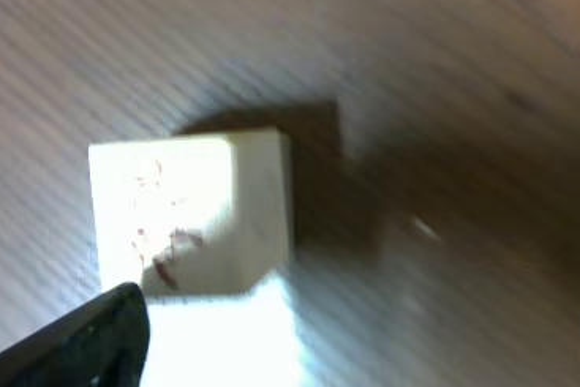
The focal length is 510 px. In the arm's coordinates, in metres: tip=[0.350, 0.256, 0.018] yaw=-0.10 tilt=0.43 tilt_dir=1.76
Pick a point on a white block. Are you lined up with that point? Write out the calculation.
White block: pixel (192, 198)
Spot straight below the gripper: (374, 283)
Error right in the image: about -0.030 m
Error up in the image: about 0.024 m
Image right, in the arm's axes = (cos(yaw), sin(yaw)) = (cos(-0.10), sin(-0.10)) = (0.995, -0.100)
Image up, in the arm's axes = (-sin(yaw), cos(yaw)) = (0.100, 0.995)
Move = error right * image right + error up * image up = -0.030 * (0.995, -0.100) + 0.024 * (0.100, 0.995) = (-0.027, 0.027) m
Goal = tip + move = (0.350, 0.256) + (-0.027, 0.027) = (0.323, 0.283) m
Distance to move = sqrt((-0.027)^2 + 0.027^2) = 0.038 m
Lined up (within 0.02 m)? 0.038 >= 0.02, so no
